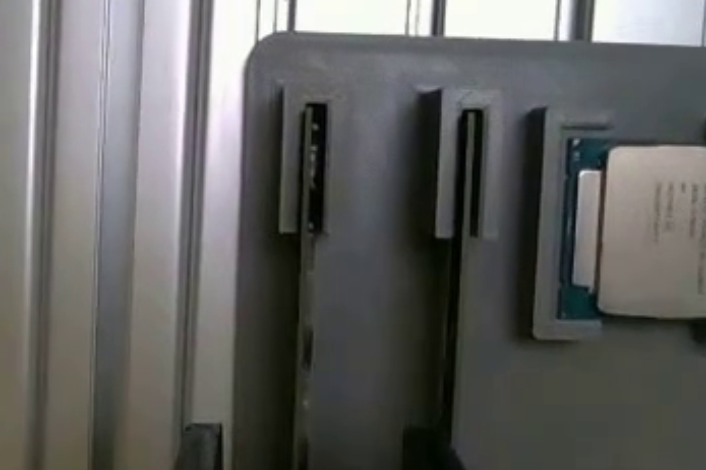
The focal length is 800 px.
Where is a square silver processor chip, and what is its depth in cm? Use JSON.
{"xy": [678, 200], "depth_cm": 19.3}
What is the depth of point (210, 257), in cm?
21.4
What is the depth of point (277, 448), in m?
0.214
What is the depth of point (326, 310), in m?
0.209
